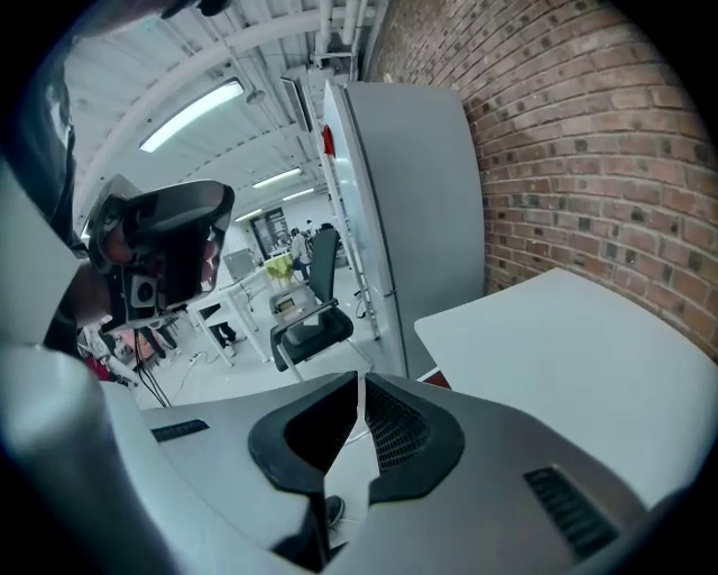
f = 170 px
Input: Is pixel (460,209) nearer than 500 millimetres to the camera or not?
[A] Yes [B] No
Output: B
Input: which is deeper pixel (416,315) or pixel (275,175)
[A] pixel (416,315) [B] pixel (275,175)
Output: B
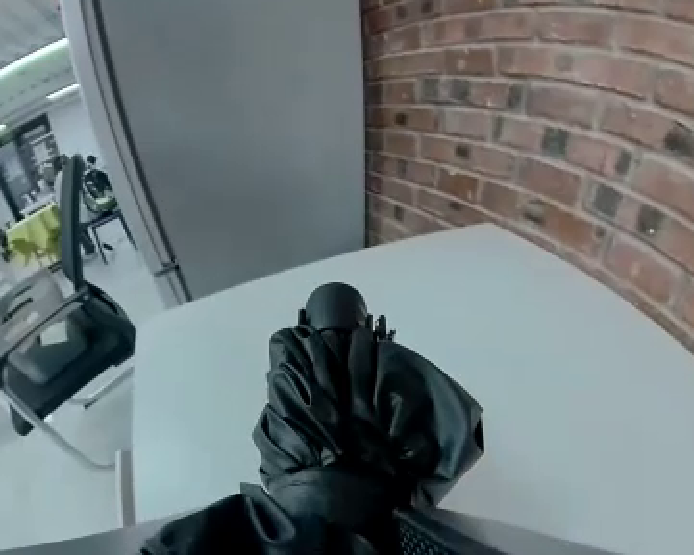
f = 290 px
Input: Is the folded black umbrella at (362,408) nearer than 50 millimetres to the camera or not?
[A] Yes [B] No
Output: B
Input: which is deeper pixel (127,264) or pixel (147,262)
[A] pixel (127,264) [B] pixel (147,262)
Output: A
